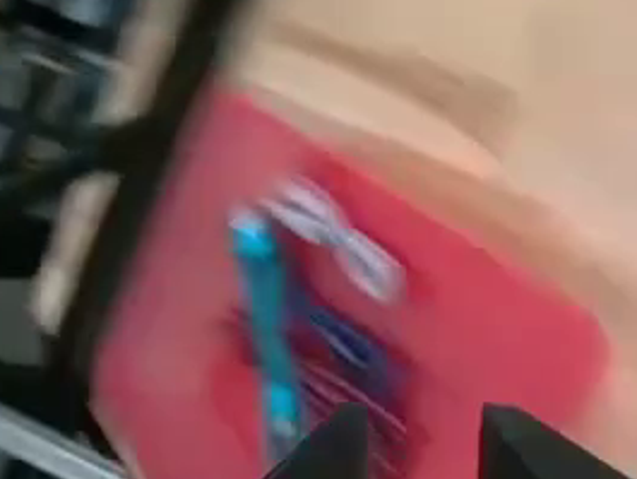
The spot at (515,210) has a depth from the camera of 334 mm.
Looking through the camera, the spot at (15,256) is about 1680 mm away.
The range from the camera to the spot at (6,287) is 1701 mm.
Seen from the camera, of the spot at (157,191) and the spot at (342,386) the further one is the spot at (157,191).
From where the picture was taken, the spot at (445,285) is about 353 mm away.
